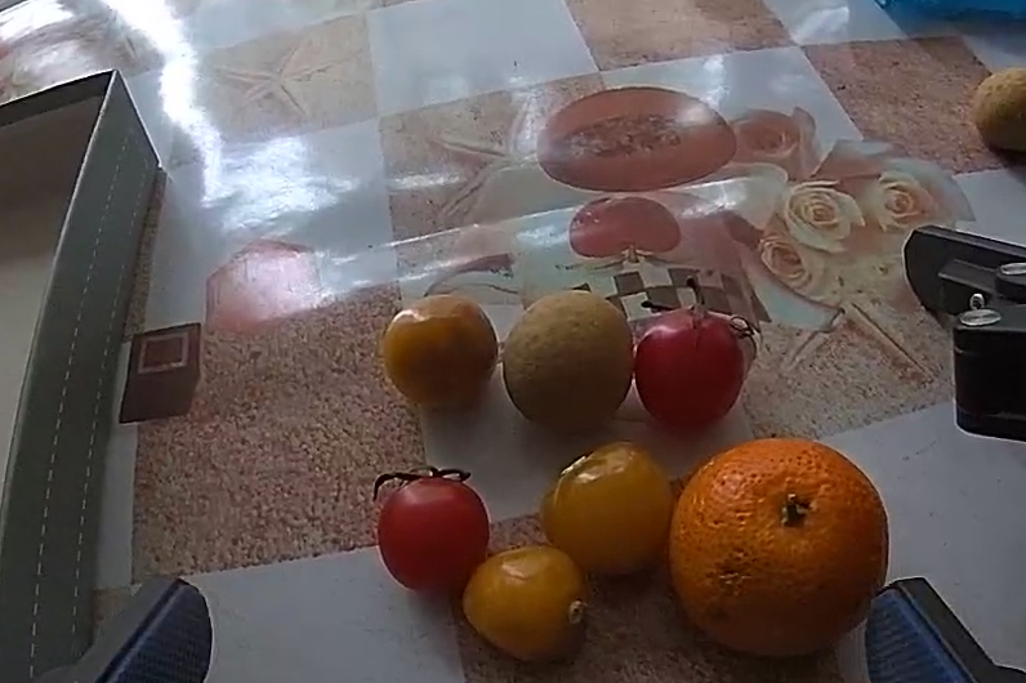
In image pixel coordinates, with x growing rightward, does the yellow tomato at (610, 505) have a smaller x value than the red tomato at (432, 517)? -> No.
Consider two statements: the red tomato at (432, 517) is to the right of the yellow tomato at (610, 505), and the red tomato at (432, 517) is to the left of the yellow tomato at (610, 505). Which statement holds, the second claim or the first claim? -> The second claim.
